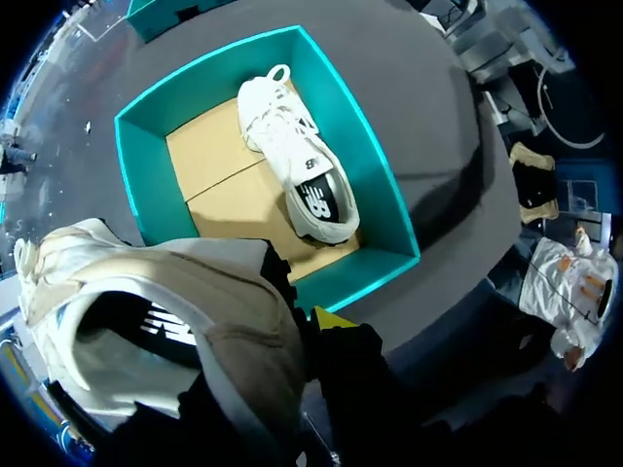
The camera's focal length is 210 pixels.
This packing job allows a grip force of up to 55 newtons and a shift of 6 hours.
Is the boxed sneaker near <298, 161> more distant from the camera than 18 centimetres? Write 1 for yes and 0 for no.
1

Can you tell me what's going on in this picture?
A gripper appears to be holding a pale sneaker beside a teal bin that has another white sneaker inside it.

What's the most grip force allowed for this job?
The grip force may go up to 55 newtons.

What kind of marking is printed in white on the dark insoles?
Logo

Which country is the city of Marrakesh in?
Marrakesh is in Morocco.

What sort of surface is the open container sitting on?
A dark grey tabletop

